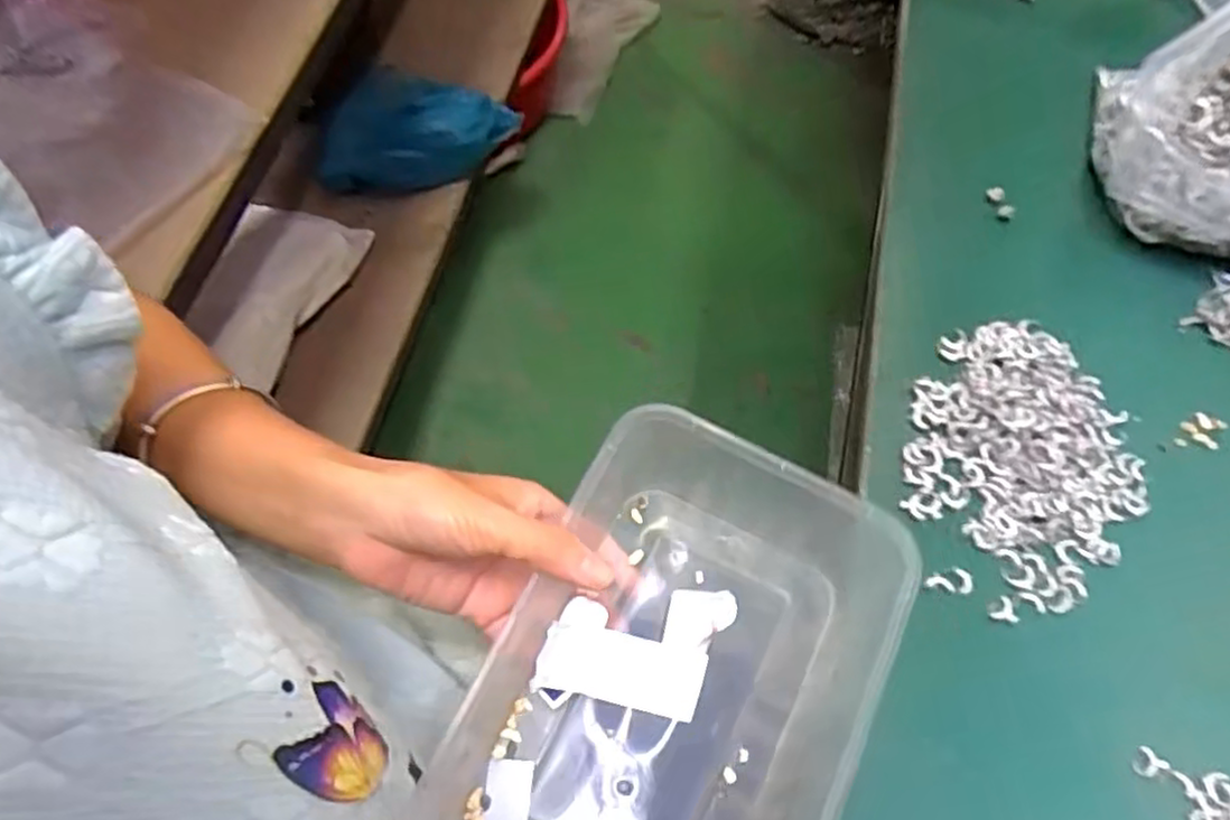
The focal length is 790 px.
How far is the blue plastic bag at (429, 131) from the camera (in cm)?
120.4
